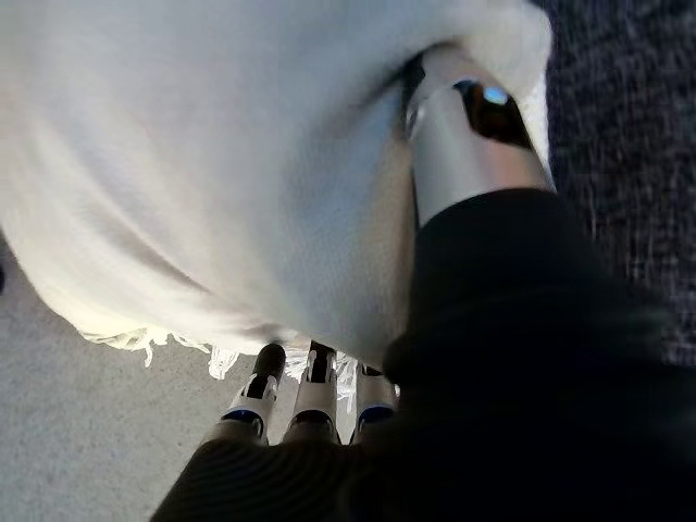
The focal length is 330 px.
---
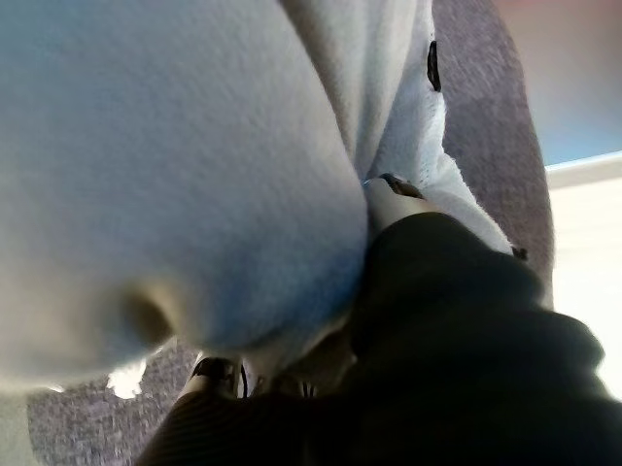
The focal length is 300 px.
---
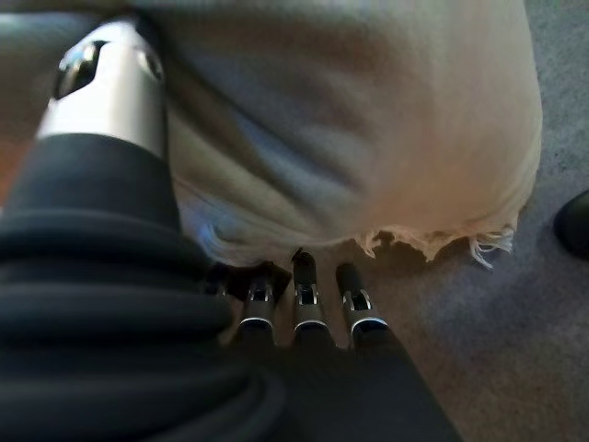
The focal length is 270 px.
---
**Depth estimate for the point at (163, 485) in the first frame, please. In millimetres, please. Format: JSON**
{"estimate_mm": 358}

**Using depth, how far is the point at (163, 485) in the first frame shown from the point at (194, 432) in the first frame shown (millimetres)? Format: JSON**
{"estimate_mm": 59}

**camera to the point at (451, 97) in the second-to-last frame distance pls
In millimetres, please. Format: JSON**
{"estimate_mm": 523}

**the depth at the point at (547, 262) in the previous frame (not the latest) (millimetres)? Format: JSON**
{"estimate_mm": 474}

